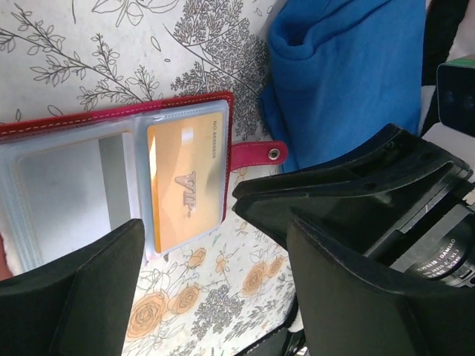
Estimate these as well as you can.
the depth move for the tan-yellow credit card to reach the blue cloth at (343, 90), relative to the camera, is farther
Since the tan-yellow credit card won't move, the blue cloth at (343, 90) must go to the left in the image to meet it.
